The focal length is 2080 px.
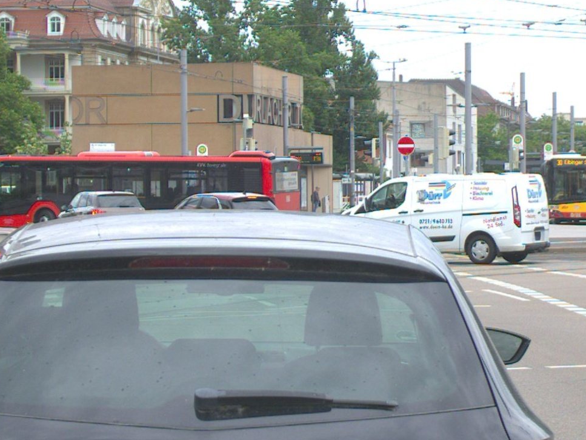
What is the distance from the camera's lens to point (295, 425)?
14.2ft

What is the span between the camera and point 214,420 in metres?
4.27

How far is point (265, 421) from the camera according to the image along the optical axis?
4325 mm

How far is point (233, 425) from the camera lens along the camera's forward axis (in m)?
4.26

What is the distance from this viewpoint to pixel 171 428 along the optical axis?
14.2 feet

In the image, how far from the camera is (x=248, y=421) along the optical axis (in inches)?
170

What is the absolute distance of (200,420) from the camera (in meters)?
4.31

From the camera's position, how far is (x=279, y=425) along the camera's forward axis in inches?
170
